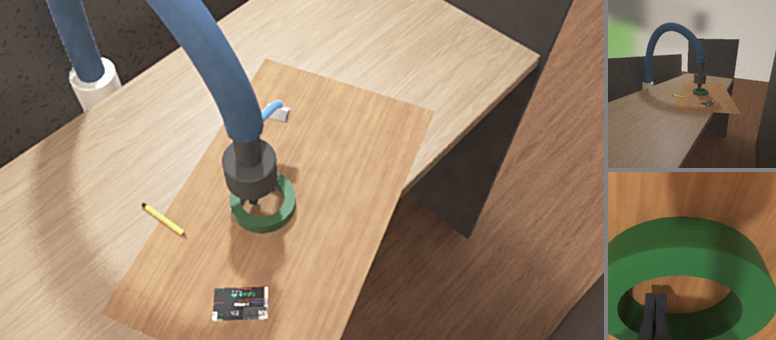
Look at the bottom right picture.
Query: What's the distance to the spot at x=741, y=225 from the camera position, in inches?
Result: About 4.4 inches.
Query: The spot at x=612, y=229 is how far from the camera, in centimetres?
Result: About 10.8 centimetres.
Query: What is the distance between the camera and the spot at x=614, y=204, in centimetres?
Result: About 9.8 centimetres.
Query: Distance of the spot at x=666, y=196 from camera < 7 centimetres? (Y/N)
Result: N.
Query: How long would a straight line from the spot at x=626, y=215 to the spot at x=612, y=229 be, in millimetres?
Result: About 13 millimetres.
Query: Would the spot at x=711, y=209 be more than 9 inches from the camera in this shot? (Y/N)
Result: N.
